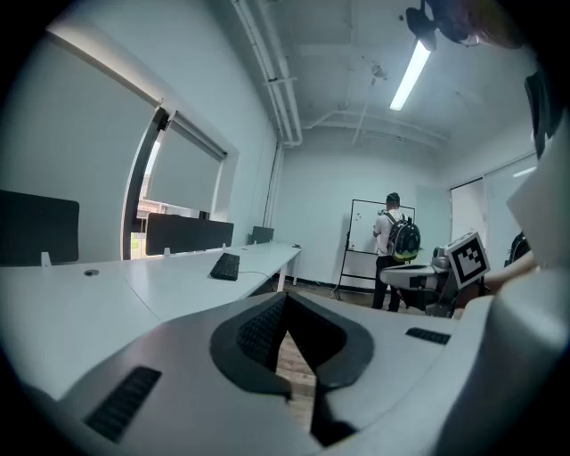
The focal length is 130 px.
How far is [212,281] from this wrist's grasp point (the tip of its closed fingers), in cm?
54.1

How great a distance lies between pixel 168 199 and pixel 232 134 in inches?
32.55

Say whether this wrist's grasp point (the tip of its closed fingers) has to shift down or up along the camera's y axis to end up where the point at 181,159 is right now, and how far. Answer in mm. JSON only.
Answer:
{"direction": "up", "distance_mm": 582}

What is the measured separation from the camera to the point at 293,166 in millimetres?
2554

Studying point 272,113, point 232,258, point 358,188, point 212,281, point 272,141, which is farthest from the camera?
point 358,188

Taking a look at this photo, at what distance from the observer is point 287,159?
2576 millimetres

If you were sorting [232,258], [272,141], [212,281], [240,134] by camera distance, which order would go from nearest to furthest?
1. [212,281]
2. [232,258]
3. [240,134]
4. [272,141]

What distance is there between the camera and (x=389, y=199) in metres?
1.407

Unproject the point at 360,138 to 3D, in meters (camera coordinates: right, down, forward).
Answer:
(1.619, -1.903, 2.339)

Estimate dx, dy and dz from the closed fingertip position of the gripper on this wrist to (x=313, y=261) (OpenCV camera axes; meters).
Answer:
(0.533, 0.588, 2.352)

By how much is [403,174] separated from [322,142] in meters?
1.857

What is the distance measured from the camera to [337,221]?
94.71 inches

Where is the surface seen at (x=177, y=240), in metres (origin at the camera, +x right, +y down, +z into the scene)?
(-0.647, 0.076, 0.691)

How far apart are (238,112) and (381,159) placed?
2.759 m

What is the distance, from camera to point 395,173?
2.199m

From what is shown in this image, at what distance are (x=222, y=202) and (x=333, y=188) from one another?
2.003m

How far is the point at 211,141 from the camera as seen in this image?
3.417 feet

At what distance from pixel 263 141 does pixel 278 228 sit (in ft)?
5.015

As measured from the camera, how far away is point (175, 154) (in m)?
0.773

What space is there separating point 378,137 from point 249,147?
2.709 metres

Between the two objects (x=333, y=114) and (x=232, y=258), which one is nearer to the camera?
(x=232, y=258)

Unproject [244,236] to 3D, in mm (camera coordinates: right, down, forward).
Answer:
(-507, 115, 1667)

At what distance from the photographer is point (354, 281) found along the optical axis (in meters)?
2.314

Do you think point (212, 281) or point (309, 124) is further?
point (309, 124)

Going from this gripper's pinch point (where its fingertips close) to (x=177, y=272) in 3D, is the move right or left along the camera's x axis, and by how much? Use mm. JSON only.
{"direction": "left", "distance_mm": 492}

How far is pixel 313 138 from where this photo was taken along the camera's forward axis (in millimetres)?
2503
